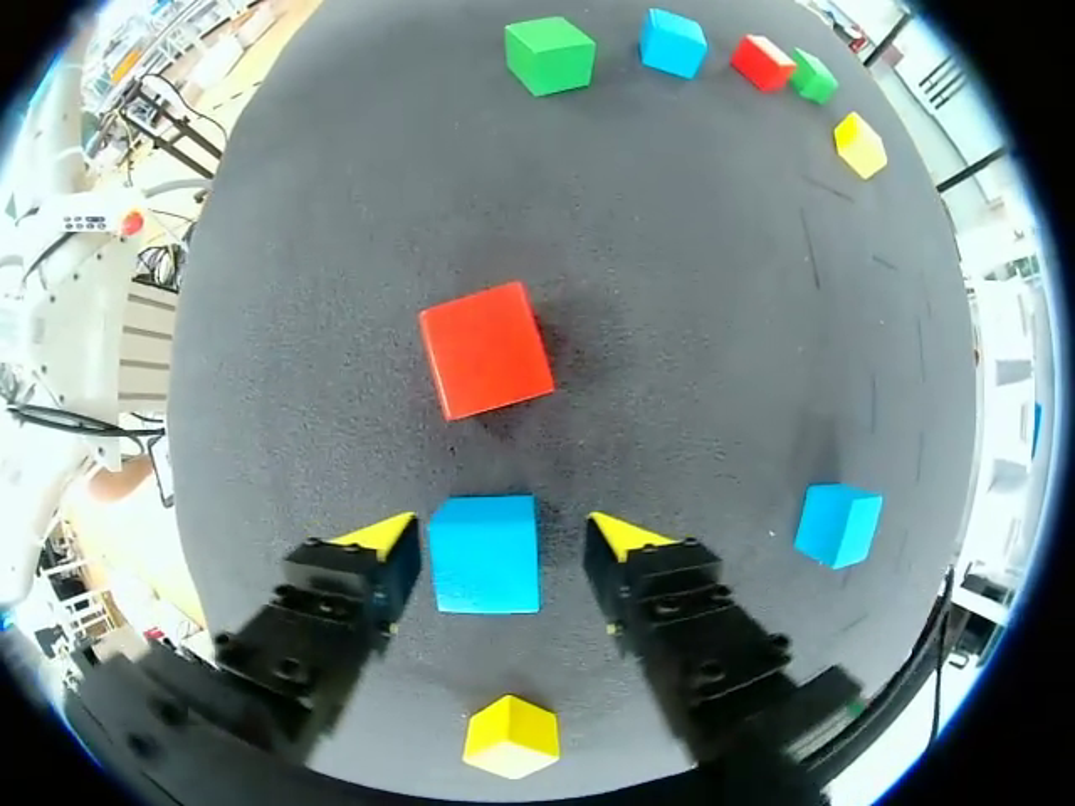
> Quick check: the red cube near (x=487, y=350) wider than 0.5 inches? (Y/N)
Y.
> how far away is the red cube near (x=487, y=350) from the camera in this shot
3.4 inches.
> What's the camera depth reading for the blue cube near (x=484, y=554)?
3.3 inches.
